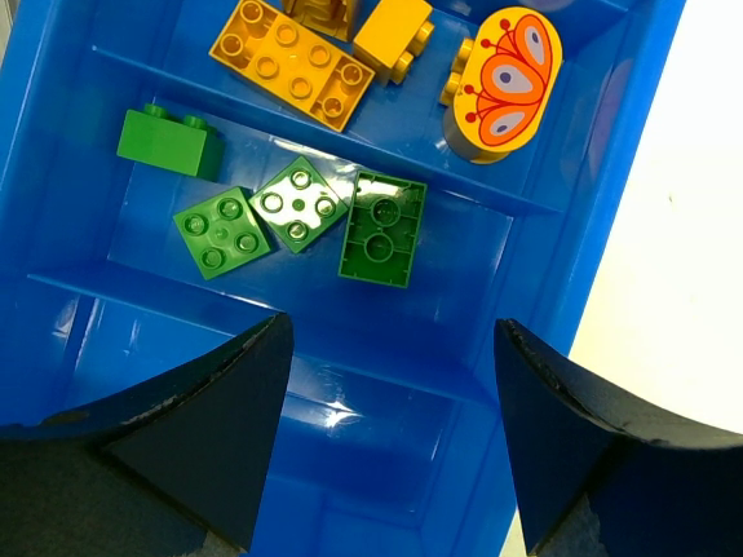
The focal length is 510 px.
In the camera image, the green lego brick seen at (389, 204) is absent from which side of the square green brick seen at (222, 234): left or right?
left
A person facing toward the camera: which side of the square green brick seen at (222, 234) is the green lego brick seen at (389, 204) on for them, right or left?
left
